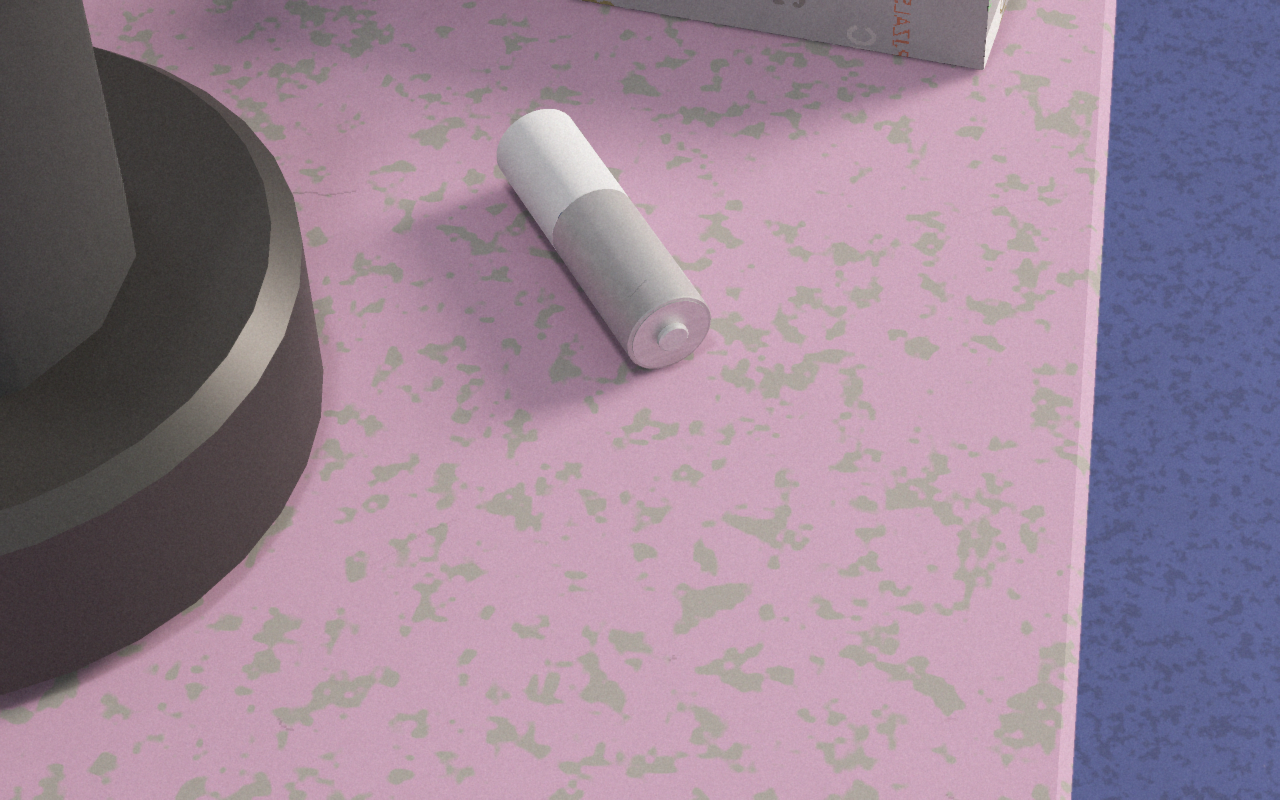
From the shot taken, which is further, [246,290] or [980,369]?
[980,369]

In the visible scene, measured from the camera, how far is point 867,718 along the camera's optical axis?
1.215ft

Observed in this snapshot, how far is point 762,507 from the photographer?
39.7cm

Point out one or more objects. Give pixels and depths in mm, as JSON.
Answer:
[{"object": "battery", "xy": [603, 239], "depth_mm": 418}]

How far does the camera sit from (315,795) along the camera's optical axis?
364 millimetres

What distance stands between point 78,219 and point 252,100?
10.5cm

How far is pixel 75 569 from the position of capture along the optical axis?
1.189 ft

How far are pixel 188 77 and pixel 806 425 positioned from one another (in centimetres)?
13.4

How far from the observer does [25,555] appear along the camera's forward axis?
0.356m

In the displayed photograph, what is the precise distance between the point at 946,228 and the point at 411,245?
8.7 cm

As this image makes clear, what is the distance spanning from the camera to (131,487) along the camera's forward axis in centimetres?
36.1

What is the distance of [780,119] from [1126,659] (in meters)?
1.041

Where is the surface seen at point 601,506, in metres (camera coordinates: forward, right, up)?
(0.398, -0.006, -0.016)

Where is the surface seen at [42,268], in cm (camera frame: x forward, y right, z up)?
(36.2, -8.0, 1.8)

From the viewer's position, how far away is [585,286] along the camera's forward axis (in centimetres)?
42.0

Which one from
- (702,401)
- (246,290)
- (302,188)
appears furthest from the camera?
(302,188)

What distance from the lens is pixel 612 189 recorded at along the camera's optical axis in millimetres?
426

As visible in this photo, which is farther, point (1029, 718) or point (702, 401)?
point (702, 401)
